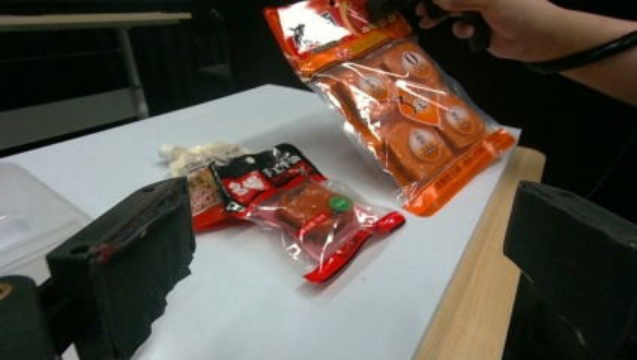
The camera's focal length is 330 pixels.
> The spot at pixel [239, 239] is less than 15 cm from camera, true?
No
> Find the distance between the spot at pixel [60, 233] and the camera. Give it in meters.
0.169 m
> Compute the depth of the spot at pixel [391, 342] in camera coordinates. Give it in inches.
7.3 in
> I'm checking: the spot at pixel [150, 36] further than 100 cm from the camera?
Yes
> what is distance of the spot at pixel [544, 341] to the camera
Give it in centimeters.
20.5 cm
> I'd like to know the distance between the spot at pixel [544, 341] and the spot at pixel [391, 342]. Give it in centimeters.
10.5 cm
